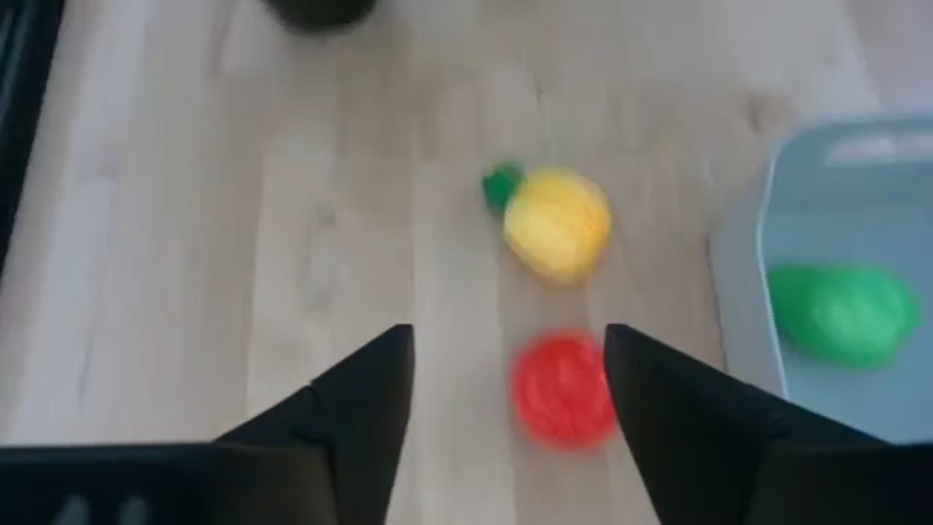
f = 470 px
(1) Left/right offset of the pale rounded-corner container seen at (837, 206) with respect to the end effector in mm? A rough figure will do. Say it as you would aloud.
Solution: One hundred ninety-two millimetres to the right.
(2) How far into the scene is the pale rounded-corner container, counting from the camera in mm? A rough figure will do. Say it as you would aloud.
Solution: Two hundred fifty-seven millimetres.
